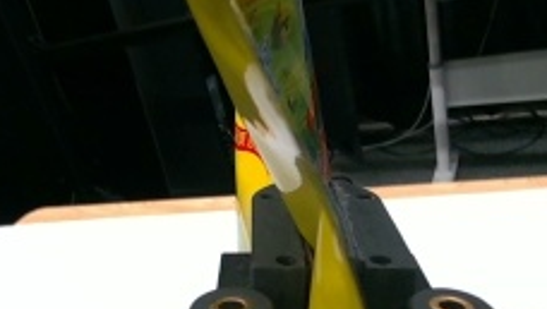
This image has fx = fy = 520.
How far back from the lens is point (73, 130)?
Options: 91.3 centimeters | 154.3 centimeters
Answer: 154.3 centimeters
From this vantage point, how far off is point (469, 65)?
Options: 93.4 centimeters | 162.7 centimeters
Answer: 162.7 centimeters
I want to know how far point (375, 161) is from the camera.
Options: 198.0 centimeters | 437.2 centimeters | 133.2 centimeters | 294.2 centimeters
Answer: 198.0 centimeters
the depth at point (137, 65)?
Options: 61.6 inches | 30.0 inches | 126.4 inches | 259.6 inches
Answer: 61.6 inches
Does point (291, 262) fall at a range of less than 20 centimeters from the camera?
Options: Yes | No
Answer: Yes
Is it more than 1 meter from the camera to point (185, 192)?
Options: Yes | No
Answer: Yes
